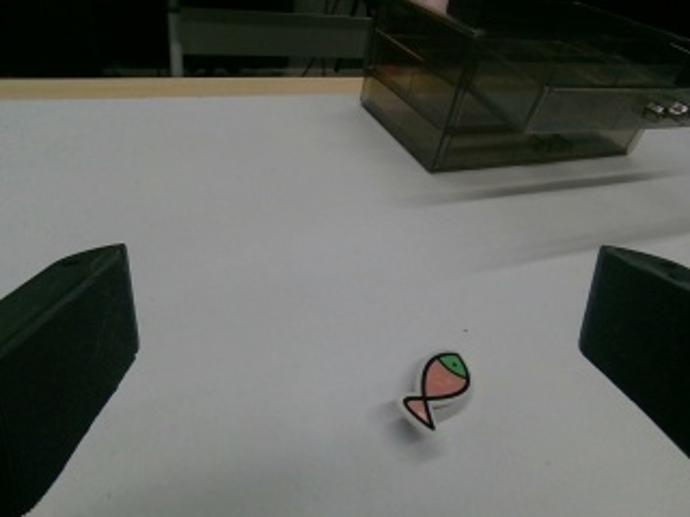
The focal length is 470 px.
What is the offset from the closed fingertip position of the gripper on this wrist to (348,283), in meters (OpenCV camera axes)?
(-0.004, 0.006, 0.147)

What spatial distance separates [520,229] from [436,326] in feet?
0.420

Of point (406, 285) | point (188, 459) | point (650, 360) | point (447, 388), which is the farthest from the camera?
point (406, 285)

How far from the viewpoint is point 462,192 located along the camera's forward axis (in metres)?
0.358

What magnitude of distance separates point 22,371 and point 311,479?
0.454 feet

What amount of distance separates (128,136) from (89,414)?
0.312 meters

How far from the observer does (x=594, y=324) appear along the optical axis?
0.094 m

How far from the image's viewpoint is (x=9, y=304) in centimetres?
6.5

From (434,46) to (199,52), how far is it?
1.629 metres

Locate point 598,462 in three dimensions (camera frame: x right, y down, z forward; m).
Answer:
(0.109, 0.088, 0.204)

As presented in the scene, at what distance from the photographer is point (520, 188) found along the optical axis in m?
0.380

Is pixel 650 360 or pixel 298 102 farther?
pixel 298 102

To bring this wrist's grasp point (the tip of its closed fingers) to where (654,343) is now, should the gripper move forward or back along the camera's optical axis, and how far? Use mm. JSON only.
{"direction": "back", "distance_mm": 32}

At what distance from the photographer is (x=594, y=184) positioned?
1.342 feet

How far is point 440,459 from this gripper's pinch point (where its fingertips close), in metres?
0.112

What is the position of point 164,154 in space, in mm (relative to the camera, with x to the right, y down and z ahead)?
(-129, -75, 329)

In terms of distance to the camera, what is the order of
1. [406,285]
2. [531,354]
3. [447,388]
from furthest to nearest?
[406,285] > [531,354] > [447,388]

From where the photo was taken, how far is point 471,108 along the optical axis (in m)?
0.343

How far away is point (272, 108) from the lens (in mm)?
416

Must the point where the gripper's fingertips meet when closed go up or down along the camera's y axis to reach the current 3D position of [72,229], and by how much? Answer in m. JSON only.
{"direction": "up", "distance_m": 0.024}

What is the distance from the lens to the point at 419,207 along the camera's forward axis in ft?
1.089

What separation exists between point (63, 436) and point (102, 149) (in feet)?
0.990

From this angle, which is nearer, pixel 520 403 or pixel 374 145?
pixel 520 403

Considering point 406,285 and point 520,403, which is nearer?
point 520,403

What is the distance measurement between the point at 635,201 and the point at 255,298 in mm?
337

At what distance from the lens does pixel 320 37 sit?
1.938 m

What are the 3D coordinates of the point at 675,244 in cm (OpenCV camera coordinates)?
(24.6, -1.0, 35.5)
